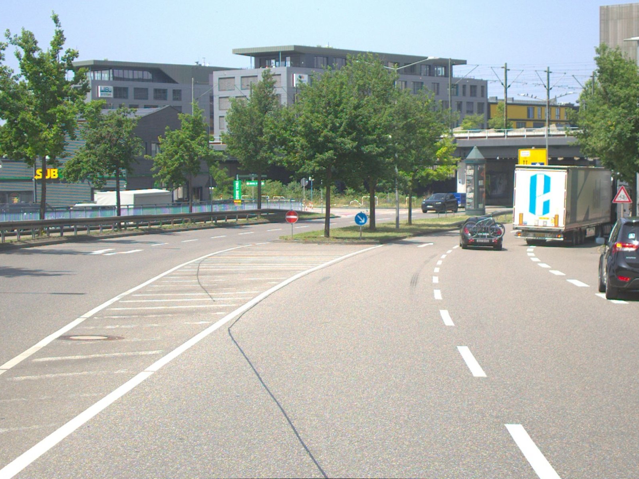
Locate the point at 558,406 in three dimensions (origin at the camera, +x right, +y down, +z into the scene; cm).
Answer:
(195, 135, 1115)

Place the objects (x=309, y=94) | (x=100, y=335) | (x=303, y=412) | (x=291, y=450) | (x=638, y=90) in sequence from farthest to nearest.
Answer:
(x=309, y=94), (x=638, y=90), (x=100, y=335), (x=303, y=412), (x=291, y=450)

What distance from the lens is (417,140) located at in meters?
73.5

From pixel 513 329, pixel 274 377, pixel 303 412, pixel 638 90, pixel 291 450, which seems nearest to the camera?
pixel 291 450

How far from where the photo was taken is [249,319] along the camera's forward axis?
64.4ft

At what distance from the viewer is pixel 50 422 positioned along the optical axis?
32.9 ft

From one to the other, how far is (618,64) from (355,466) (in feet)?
180

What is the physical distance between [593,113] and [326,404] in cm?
5292

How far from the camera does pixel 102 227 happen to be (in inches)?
2338

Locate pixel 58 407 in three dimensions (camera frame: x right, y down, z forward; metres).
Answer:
(-2.06, 1.32, 10.80)

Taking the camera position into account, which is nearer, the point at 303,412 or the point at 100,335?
the point at 303,412

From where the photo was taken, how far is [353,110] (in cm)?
6227

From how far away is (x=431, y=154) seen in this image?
74726 millimetres

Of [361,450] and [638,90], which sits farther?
[638,90]

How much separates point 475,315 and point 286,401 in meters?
9.94

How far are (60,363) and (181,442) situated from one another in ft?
16.3

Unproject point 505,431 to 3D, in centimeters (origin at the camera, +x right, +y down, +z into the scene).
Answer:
(132, 135, 971)

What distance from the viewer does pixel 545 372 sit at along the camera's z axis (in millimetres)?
13602

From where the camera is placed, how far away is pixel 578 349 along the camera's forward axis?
52.7 ft

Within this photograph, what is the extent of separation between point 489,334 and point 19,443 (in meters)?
9.80

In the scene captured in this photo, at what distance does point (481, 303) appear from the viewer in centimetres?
2401

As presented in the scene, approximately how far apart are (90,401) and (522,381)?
13.5ft
